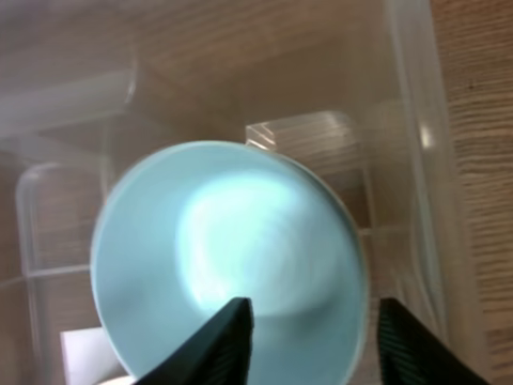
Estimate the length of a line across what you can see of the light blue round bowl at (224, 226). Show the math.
Real size ≈ 11.8 cm
Edge pixels: (91, 255), (366, 270)
Apparent size = sqrt((366 - 91)^2 + (270 - 255)^2) = 275 px
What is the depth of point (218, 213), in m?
0.179
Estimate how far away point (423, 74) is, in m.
0.208
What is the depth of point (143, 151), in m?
0.230
